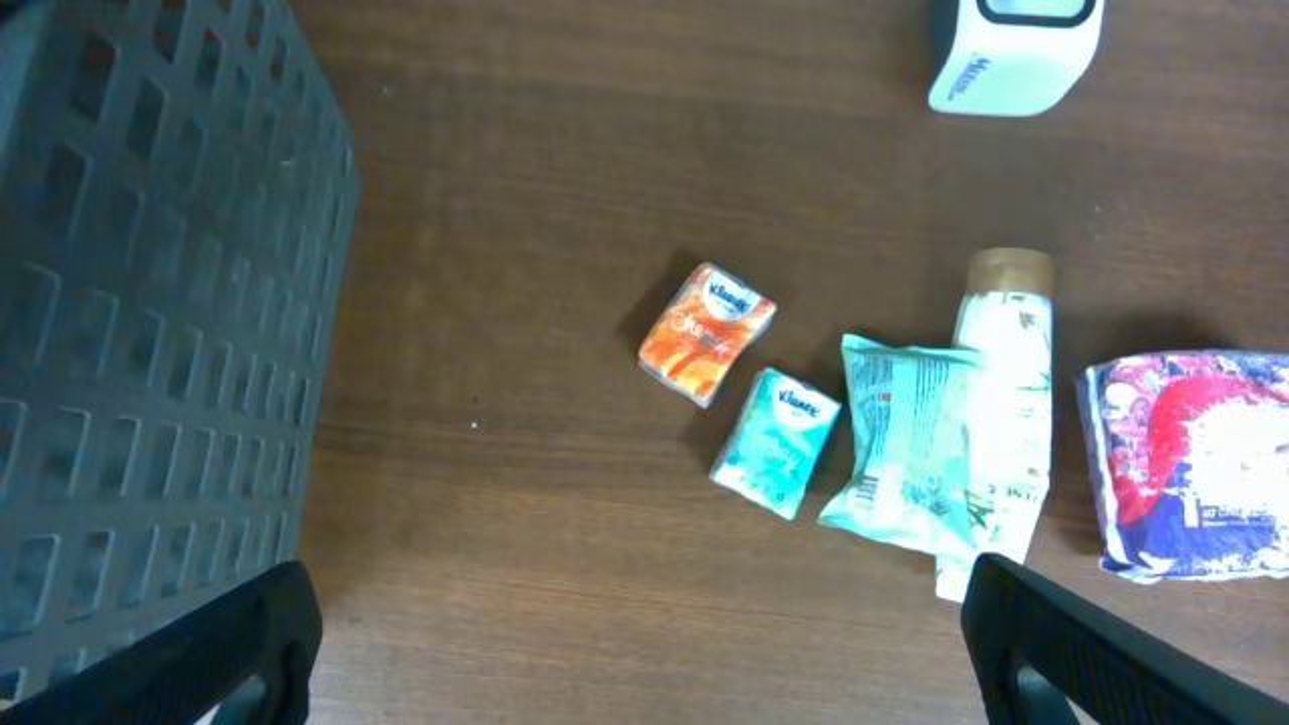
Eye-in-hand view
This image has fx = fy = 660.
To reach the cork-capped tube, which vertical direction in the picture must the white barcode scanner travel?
down

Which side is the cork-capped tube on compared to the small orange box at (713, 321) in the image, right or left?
right

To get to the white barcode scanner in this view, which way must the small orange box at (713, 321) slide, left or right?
right

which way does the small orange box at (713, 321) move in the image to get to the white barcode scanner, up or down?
up

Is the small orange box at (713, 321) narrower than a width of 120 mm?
yep

